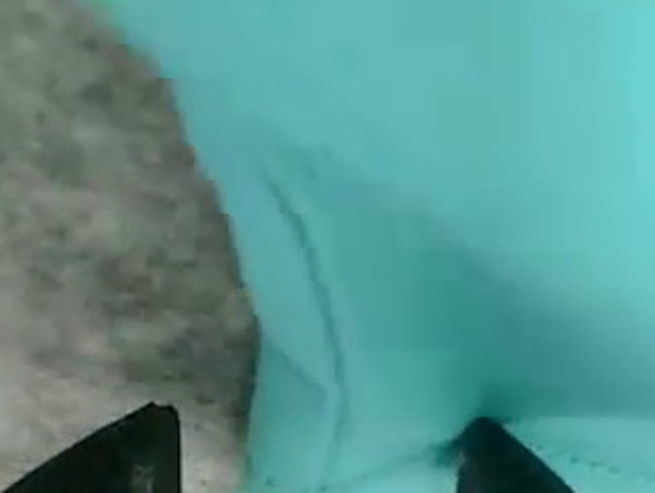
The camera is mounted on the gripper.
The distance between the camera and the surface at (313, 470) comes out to 4.9in.
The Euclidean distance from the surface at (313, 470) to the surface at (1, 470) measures 1.7in.
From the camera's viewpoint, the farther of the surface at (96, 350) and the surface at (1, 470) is the surface at (1, 470).
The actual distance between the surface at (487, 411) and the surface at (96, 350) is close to 1.9in.
